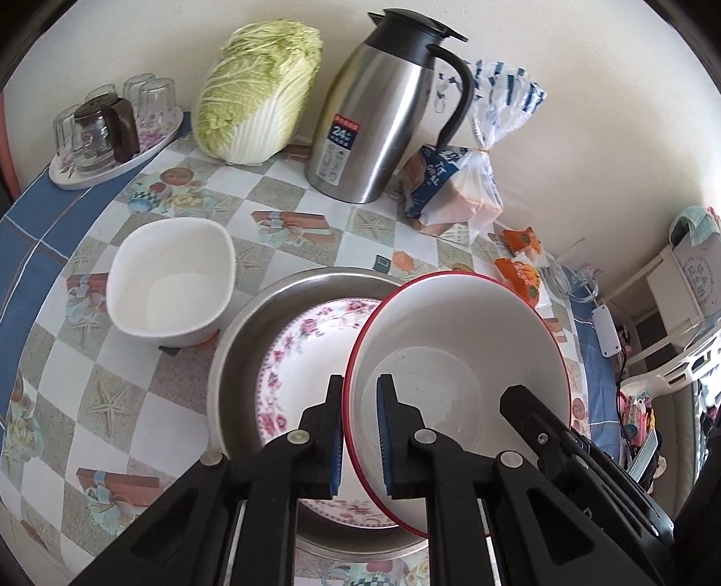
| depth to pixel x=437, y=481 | 6cm |
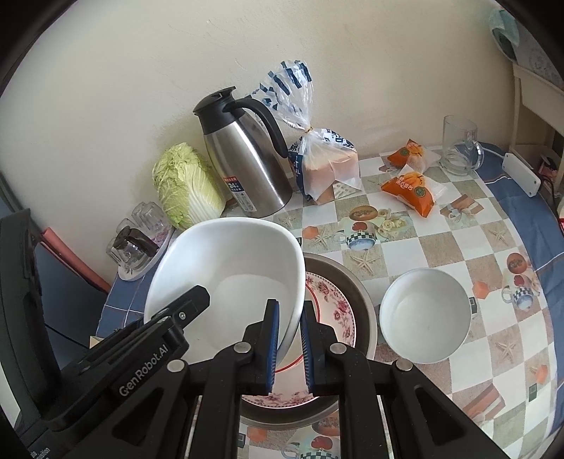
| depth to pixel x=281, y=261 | 15cm |
